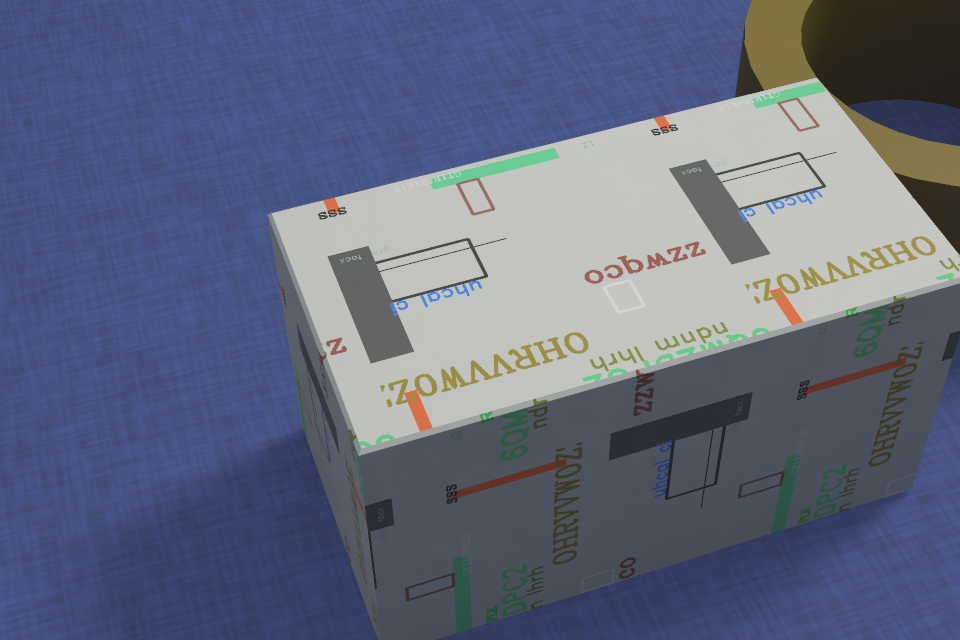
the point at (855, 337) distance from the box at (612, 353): 5.0cm
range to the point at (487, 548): 30.4cm
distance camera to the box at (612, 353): 28.3cm
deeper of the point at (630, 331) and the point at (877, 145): the point at (877, 145)
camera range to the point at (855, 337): 29.6cm
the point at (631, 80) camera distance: 44.8cm
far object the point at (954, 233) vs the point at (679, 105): the point at (679, 105)
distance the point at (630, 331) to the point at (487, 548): 5.3cm
